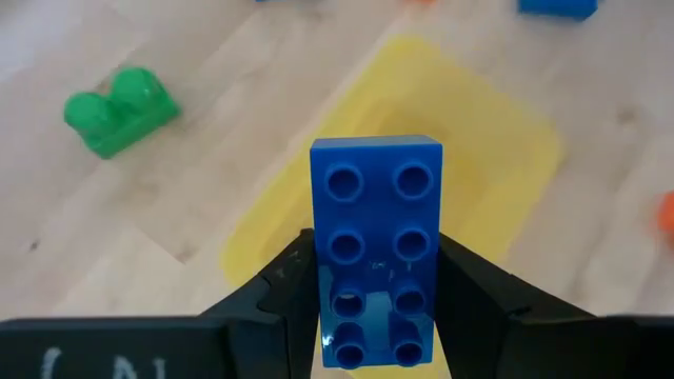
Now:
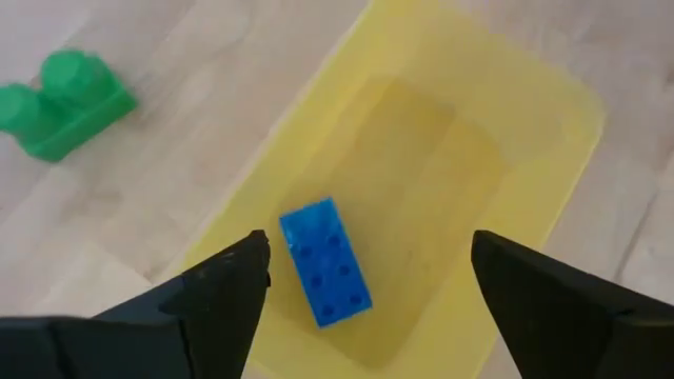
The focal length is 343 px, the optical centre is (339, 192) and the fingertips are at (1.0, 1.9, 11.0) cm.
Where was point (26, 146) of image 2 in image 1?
[89, 142]
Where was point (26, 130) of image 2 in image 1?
[93, 129]
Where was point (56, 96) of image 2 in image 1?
[120, 103]
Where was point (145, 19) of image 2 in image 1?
[193, 41]
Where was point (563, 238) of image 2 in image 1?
[532, 243]
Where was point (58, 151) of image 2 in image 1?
[112, 148]
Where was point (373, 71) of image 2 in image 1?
[381, 97]
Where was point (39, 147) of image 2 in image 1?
[99, 144]
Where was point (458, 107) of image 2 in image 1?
[448, 131]
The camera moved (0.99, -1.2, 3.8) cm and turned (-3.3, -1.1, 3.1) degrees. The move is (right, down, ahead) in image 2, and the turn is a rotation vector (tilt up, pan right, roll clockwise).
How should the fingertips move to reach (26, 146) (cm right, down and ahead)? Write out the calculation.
Match in image 1: (89, 142)
Lens distortion: small
Without the rotation = (89, 142) rotated by (3.3, 1.1, -3.1) degrees = (94, 136)
Parallax in x = 94 - 26 = 68 px
Pixels from centre = 94 - 339 = -245 px
Depth = (focal length × move right - pixels from centre × move ahead) / parallax = (343 × 0.99 - (-245) × 3.8) / 68 = (339.57 - (-931)) / 68 = 1270.57 / 68 = 18.7 cm
Right of the camera ≈ -17.4 cm
Down from the camera ≈ -2.6 cm
Offset = (right, down, depth) - fingertips = (-17.4, -2.6, 18.7) - (1.0, 1.9, 11.0) = (-18.4, -4.5, 7.7) cm
Between the fingers? no
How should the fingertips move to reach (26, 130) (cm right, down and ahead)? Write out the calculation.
Match in image 1: (93, 129)
Lens distortion: small
Without the rotation = (93, 129) rotated by (3.3, 1.1, -3.1) degrees = (97, 123)
Parallax in x = 97 - 26 = 71 px
Pixels from centre = 97 - 339 = -242 px
Depth = (focal length × move right - pixels from centre × move ahead) / parallax = (343 × 0.99 - (-242) × 3.8) / 71 = (339.57 - (-919.6)) / 71 = 1259.17 / 71 = 17.7 cm
Right of the camera ≈ -16.4 cm
Down from the camera ≈ -3.3 cm
Offset = (right, down, depth) - fingertips = (-16.4, -3.3, 17.7) - (1.0, 1.9, 11.0) = (-17.4, -5.2, 6.7) cm
Between the fingers? no
